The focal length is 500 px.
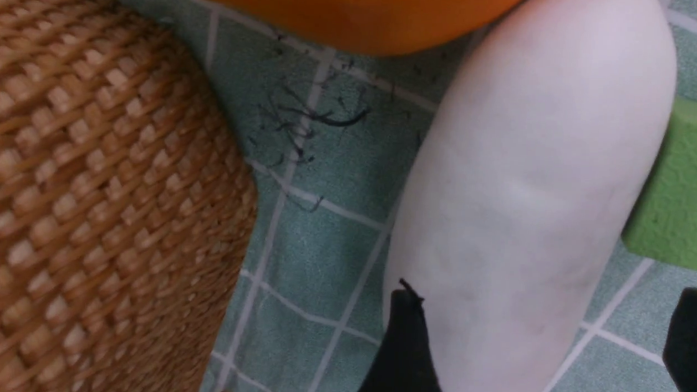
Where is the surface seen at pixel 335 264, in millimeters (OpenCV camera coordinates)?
(-5, 27, 195)

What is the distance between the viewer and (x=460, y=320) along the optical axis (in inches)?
4.95

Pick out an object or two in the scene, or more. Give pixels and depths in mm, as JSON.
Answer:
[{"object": "bench", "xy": [327, 240], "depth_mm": 193}, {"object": "white radish", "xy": [527, 191], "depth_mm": 113}, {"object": "basket", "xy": [106, 191], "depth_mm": 128}]

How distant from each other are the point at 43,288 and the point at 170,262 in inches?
1.41

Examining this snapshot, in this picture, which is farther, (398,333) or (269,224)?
(269,224)

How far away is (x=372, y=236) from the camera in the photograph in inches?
7.35

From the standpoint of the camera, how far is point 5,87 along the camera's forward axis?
11.7 centimetres

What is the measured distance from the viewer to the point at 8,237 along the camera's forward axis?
0.108 metres

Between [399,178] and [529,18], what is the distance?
0.075 m

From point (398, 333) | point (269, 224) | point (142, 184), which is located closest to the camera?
point (398, 333)

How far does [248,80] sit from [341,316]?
9.9 cm

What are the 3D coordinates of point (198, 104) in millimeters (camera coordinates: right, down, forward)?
(-48, -29, 161)

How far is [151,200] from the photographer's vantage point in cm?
13.7

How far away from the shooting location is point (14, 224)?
0.109 meters

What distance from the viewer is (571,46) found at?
0.106 m

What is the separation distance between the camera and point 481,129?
0.115 metres

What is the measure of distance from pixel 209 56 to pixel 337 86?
0.155ft
